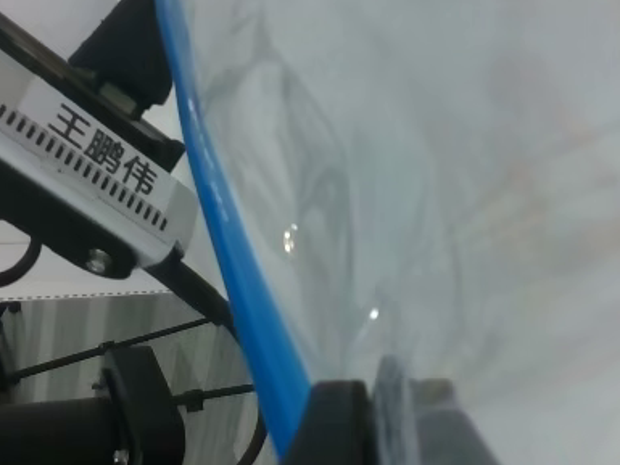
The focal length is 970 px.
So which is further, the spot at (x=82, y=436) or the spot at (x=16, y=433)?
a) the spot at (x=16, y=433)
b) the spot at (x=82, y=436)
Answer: b)
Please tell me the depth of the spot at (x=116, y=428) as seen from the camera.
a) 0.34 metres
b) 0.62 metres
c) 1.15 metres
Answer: b)
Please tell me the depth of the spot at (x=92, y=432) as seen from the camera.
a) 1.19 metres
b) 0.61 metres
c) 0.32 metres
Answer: b)
